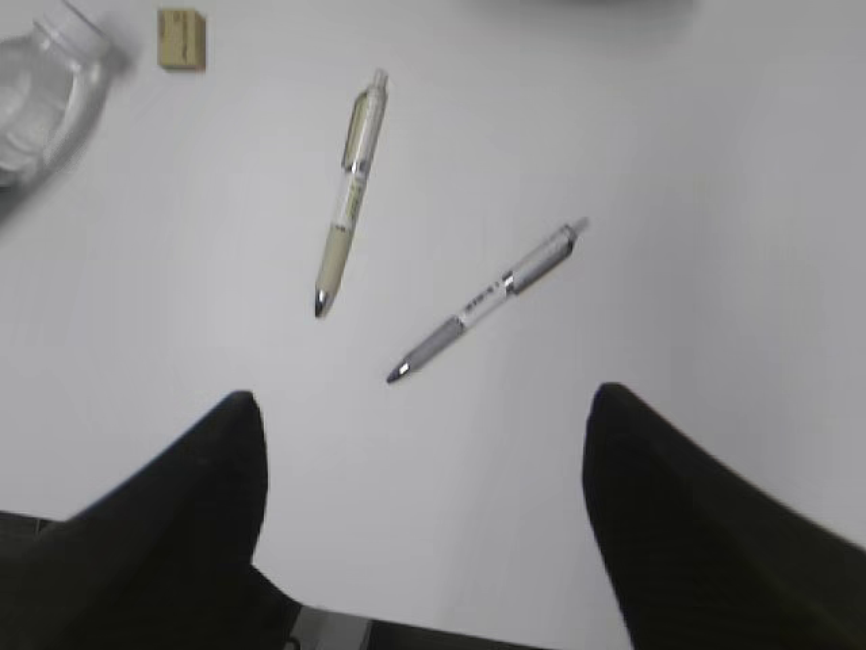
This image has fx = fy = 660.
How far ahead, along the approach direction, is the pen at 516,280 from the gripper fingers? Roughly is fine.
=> About 9in, forward only.
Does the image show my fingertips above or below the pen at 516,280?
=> In the image, the fingertips are below the pen at 516,280.
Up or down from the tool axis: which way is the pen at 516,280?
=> Shift down.
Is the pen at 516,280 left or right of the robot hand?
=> From what I can see, right.
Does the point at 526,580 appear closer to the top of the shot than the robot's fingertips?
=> No.
